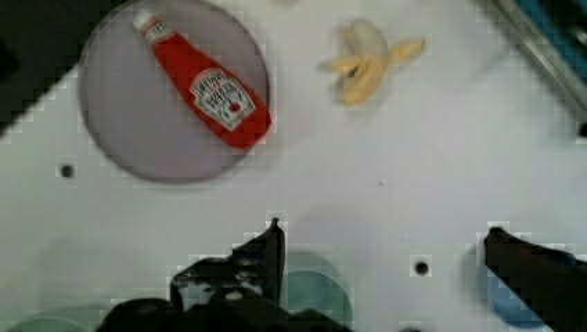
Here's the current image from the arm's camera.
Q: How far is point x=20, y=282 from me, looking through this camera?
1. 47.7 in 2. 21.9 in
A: 2.
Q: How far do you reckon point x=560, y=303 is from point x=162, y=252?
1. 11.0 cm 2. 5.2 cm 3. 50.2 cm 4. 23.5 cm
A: 3.
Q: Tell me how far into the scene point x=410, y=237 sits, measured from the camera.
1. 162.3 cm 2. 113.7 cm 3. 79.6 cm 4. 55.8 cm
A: 4.
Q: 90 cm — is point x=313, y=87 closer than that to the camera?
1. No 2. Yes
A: 2.
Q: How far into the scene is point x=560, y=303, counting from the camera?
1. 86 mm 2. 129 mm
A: 2.
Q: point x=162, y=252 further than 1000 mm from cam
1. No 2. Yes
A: 1.
